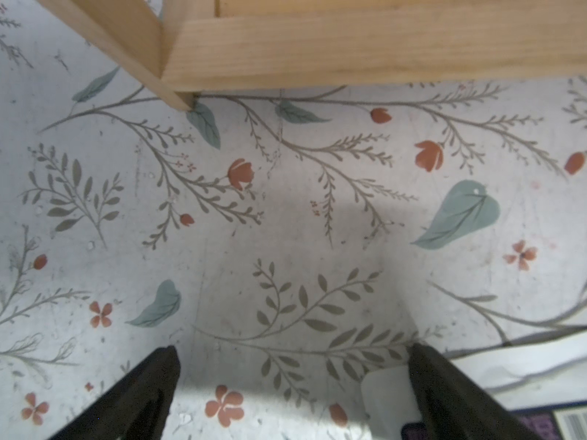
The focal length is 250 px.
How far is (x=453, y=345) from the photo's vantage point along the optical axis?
0.097 m

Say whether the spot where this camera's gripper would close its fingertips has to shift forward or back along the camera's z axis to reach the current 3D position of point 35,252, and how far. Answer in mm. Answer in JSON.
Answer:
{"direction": "forward", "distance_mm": 20}

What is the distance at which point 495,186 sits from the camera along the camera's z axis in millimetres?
96

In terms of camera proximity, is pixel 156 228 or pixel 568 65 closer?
pixel 568 65

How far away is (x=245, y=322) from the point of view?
0.104 m

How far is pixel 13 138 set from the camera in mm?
117

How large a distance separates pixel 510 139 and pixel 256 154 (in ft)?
0.326

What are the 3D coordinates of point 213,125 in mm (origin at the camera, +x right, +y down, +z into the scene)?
(-35, -38, 107)

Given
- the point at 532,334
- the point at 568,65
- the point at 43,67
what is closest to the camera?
the point at 568,65

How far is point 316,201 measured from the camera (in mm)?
102

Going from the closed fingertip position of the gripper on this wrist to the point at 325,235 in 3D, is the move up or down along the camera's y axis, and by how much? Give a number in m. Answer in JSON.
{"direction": "up", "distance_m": 0.044}

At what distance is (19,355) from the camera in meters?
0.115

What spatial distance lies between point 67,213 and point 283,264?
0.104m

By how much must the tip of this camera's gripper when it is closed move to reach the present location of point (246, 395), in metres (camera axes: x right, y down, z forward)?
(-0.019, 0.019, 0.008)

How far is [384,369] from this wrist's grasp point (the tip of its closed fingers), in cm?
3.8

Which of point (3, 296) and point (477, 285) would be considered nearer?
point (477, 285)

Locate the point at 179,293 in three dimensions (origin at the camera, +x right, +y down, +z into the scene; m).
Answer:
(-0.050, 0.030, 0.107)

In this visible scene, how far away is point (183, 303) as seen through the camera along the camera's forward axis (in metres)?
0.107

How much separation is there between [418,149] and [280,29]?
6.5cm

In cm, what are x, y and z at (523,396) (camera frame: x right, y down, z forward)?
(8.7, 6.2, 9.4)

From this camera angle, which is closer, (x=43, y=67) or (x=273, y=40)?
(x=273, y=40)

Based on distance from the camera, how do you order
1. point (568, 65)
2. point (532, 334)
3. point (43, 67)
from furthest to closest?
point (43, 67) → point (532, 334) → point (568, 65)

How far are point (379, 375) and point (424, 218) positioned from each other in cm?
6.1

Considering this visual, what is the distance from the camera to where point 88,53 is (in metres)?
0.113

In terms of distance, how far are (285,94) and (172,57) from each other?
0.142 feet

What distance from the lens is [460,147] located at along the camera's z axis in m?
0.097

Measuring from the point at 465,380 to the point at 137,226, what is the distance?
133mm
